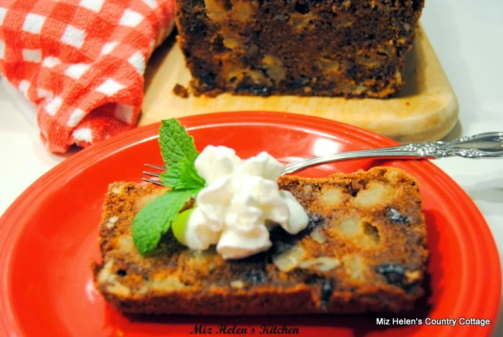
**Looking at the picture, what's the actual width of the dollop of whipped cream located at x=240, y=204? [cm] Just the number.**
3.7

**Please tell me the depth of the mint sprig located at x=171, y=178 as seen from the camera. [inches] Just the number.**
10.0

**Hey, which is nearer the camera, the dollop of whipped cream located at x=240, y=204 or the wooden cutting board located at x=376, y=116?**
dollop of whipped cream

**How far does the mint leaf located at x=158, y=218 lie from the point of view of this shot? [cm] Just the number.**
23.6

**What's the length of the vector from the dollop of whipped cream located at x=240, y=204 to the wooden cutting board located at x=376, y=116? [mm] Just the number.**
134

